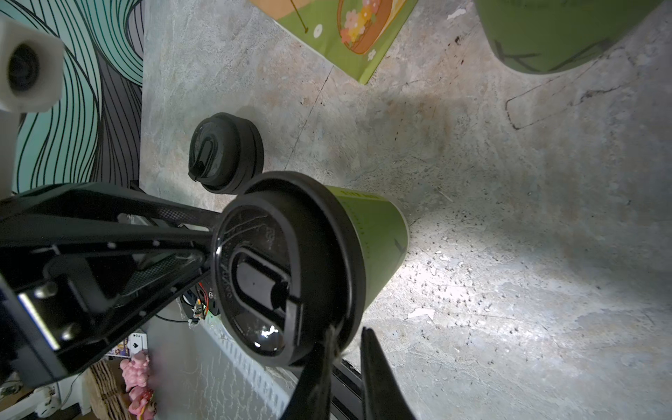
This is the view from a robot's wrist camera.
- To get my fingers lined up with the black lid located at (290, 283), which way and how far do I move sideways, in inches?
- Left 0.8in
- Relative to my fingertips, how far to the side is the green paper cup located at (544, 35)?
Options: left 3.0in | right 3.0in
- right 3.0in
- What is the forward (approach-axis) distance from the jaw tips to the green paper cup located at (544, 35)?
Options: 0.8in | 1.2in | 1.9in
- 1.9in
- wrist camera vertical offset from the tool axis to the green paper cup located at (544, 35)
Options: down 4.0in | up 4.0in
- up 4.0in
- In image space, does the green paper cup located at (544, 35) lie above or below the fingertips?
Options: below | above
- above
